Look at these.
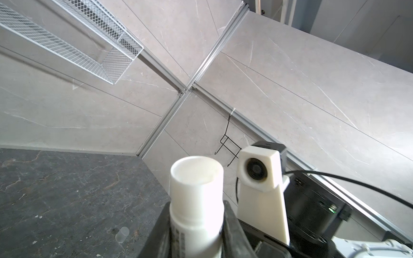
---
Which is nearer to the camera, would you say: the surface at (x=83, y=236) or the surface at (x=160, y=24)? surface at (x=83, y=236)
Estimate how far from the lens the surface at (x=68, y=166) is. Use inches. 18.7
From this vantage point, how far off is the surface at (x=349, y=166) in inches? 23.7
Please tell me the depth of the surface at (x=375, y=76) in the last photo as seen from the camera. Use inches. 24.3
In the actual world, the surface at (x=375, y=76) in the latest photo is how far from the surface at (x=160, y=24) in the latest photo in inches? 31.8
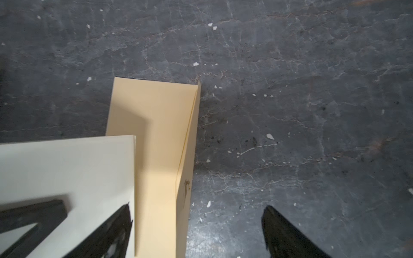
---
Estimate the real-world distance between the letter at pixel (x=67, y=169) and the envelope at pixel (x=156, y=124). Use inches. 3.5
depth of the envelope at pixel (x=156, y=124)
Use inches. 6.9
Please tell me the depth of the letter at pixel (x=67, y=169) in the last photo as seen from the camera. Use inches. 4.4
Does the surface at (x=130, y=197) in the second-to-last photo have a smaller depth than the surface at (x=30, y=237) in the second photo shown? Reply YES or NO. NO.
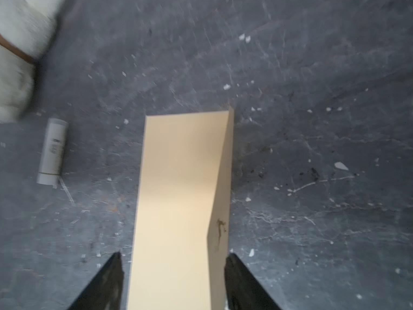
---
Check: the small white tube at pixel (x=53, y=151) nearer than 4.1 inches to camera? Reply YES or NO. NO.
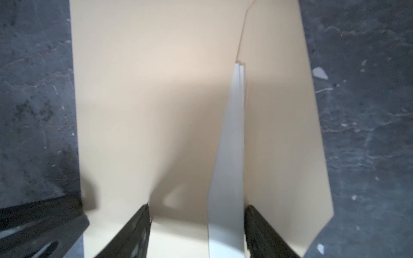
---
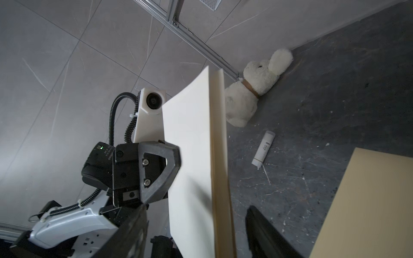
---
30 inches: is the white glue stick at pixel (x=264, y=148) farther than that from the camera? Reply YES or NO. NO.
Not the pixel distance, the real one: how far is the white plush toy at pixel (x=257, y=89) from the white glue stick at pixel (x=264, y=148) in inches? 7.6
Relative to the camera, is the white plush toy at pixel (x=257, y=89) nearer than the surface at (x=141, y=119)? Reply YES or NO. NO.
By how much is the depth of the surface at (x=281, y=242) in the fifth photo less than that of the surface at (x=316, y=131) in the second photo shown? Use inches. 4.1
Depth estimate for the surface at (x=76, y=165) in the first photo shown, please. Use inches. 19.8
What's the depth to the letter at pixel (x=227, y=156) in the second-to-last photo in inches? 3.6
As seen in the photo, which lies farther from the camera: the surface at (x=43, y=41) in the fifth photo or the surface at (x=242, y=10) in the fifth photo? surface at (x=43, y=41) in the fifth photo
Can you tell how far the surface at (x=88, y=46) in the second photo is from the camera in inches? 7.5
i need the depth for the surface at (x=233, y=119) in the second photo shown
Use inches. 6.8
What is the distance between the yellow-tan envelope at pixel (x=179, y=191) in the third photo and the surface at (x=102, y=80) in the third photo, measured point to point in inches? 8.1
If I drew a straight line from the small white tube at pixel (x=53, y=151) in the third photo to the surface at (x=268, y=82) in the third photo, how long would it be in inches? 12.1
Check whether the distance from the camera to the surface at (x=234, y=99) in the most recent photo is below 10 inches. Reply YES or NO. NO.
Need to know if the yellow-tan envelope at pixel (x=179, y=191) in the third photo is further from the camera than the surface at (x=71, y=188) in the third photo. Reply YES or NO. NO.
